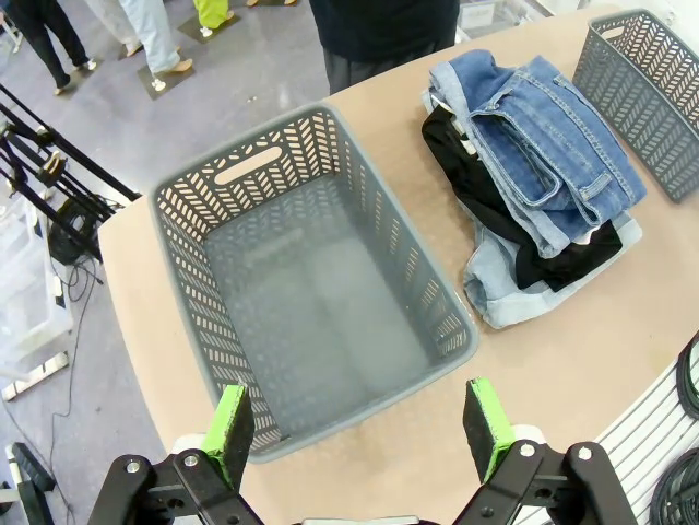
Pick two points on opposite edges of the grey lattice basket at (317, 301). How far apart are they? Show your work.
Actual span ≈ 22.2 cm
Opposite edges: (191, 343), (406, 218)
Span in pixels = √((406 − 191)² + (343 − 218)²) = 249 px
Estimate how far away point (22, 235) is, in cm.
145.6
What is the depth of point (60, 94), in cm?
203.5
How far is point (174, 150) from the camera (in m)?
1.69
